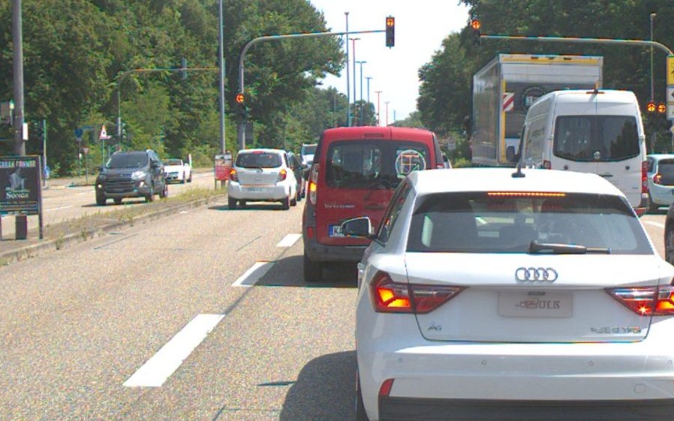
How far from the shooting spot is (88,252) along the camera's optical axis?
60.5 feet

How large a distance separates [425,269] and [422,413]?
0.64 metres

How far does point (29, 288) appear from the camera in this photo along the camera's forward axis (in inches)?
531

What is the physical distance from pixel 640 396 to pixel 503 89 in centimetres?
2439

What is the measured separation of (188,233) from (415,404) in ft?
55.7

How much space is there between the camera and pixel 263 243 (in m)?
20.0

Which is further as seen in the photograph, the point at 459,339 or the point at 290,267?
the point at 290,267

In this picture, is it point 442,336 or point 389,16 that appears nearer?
point 442,336

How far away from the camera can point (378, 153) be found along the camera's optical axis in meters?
14.1

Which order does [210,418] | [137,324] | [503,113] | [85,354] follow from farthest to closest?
[503,113] → [137,324] → [85,354] → [210,418]

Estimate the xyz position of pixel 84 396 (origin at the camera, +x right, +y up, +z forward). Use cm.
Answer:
(-155, -109, 766)

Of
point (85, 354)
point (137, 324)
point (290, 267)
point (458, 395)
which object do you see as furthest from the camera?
point (290, 267)

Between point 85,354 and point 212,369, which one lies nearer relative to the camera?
point 212,369

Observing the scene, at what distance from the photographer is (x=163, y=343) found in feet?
32.1

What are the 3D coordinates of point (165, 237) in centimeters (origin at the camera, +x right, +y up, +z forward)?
(-297, -44, 2136)

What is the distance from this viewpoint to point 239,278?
14494 millimetres

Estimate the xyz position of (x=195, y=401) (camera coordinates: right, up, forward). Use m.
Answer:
(-0.85, -1.10, 7.51)

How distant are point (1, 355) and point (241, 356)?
1.78 metres

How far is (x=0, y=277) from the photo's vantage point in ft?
48.2

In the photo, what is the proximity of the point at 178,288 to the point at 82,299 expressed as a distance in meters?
1.33

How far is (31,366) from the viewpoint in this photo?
8749 millimetres

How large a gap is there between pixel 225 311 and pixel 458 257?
609cm

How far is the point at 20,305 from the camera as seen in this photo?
39.5 ft
